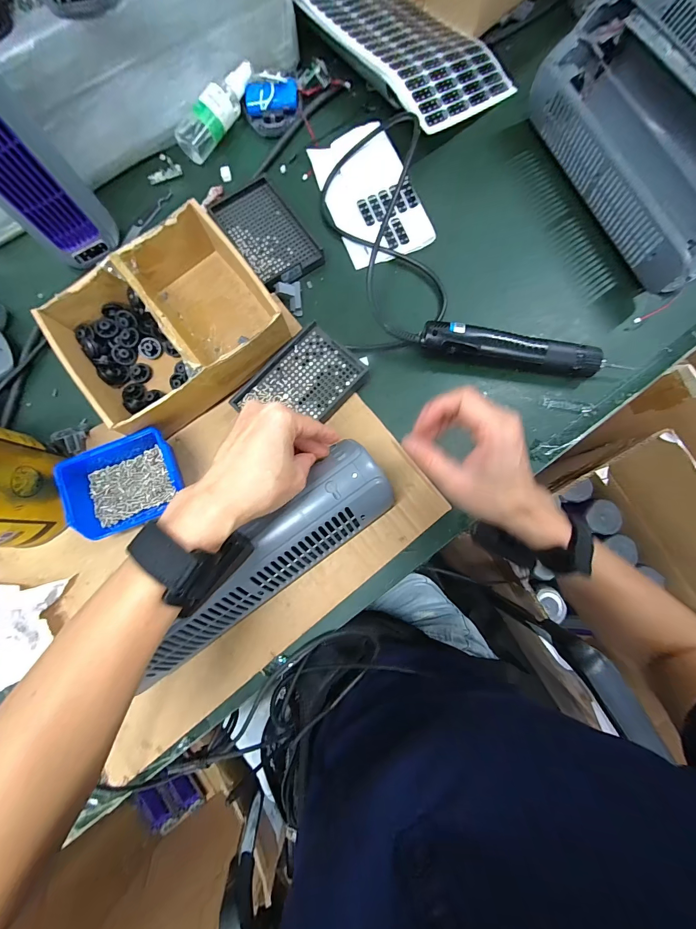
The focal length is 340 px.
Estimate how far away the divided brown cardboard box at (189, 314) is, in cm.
37.1
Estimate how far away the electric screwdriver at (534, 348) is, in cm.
38.6
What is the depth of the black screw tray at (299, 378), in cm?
38.4
